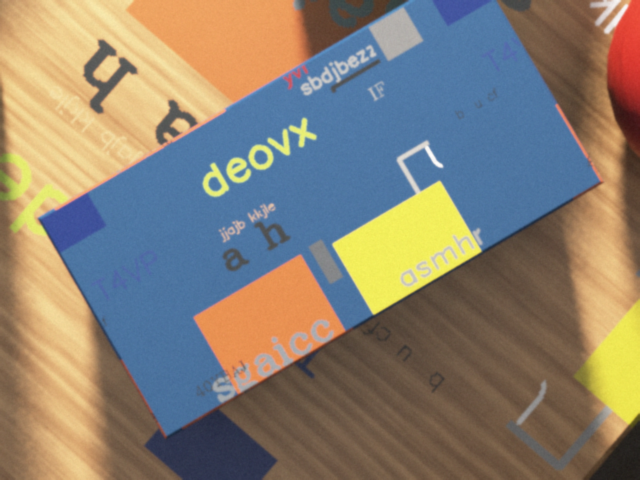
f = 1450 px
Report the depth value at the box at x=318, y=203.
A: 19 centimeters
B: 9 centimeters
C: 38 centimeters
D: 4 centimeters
C
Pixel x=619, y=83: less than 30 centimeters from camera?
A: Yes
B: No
B
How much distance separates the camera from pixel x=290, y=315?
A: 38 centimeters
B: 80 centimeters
A
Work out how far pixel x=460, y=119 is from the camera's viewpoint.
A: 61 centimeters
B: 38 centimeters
B
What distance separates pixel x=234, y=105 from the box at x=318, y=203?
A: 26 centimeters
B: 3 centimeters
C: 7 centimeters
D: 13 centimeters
B
